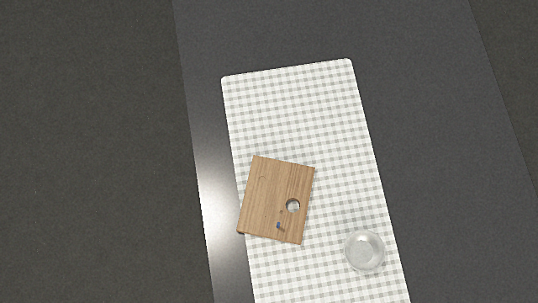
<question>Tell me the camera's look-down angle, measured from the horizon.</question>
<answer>Around 73 degrees</answer>
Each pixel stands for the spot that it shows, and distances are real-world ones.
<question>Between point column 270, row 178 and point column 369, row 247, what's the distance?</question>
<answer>Around 29.5 cm</answer>
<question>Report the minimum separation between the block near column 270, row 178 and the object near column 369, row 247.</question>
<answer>Around 9.9 cm</answer>
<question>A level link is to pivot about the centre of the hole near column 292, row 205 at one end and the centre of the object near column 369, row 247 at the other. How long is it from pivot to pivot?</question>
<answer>Around 20.0 cm</answer>
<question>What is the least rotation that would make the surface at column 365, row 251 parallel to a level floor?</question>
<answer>Around 0 degrees</answer>
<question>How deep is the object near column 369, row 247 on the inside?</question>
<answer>Around 3.0 cm</answer>
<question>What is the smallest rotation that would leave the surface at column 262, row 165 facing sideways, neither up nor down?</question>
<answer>Around 90 degrees</answer>
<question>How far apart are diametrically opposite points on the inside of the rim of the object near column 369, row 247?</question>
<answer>Around 9.3 cm</answer>
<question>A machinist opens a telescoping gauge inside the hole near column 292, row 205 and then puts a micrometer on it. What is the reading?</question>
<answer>Around 3.6 cm</answer>
